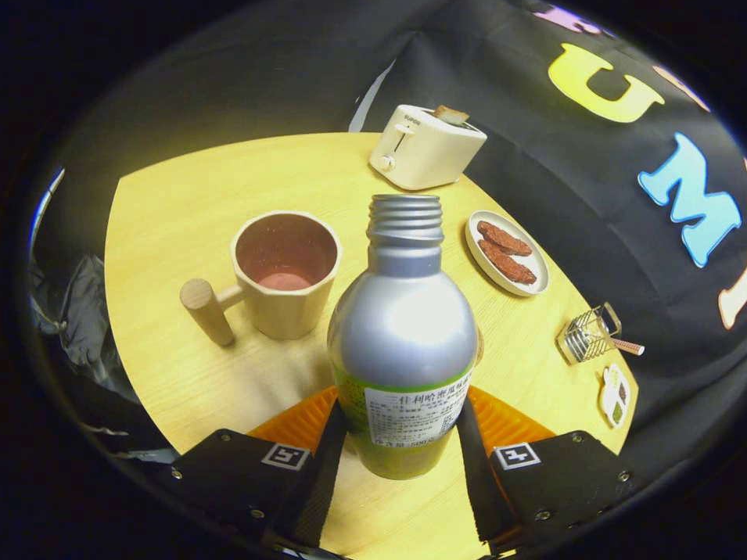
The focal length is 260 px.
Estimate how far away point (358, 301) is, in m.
0.090
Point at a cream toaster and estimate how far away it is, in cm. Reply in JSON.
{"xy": [425, 147], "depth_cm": 36.2}
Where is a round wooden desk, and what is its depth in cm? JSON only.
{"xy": [209, 184], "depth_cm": 30.0}
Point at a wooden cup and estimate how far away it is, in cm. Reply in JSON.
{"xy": [285, 271], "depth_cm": 23.7}
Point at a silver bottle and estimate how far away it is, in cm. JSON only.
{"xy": [403, 325], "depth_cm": 8.2}
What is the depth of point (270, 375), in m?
0.196
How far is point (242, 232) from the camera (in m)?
0.152
